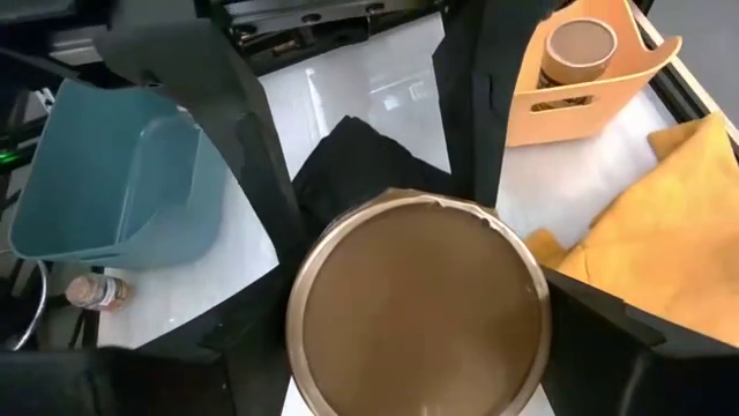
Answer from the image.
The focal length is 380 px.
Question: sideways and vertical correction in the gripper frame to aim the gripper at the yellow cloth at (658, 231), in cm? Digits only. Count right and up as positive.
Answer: (24.3, -7.9)

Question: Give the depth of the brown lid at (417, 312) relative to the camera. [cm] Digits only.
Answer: 8.7

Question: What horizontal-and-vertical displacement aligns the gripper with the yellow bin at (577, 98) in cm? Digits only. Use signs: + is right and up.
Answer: (18.2, 2.9)

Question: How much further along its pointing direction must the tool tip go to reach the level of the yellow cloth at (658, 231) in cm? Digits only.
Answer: 20.9

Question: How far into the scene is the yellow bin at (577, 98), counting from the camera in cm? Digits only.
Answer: 35.4

